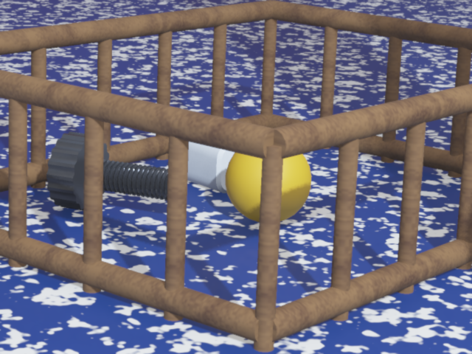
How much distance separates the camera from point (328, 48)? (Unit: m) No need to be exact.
0.85

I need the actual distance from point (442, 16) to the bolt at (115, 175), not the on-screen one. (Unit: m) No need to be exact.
0.84

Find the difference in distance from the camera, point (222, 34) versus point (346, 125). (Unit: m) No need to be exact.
0.30

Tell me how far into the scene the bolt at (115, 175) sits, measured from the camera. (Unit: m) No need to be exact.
0.70

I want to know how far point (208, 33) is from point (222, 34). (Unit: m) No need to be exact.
0.46

